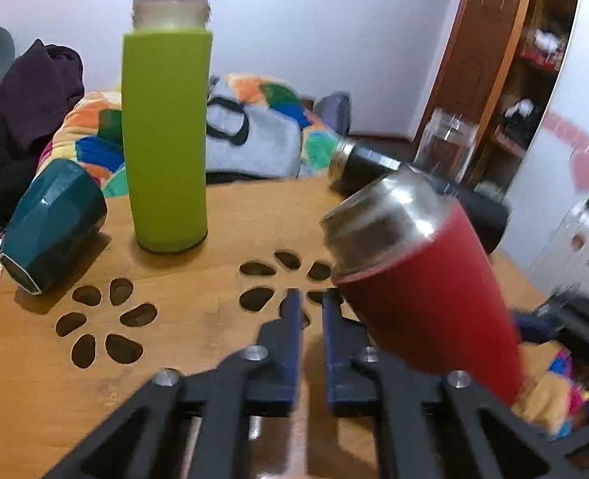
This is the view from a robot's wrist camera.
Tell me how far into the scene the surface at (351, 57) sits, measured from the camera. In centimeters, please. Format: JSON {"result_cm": 169.7}
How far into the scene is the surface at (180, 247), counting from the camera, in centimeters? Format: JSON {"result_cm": 21.6}
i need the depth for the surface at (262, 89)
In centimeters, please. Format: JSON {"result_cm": 83.3}
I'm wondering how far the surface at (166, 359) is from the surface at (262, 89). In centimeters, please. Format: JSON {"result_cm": 87.7}
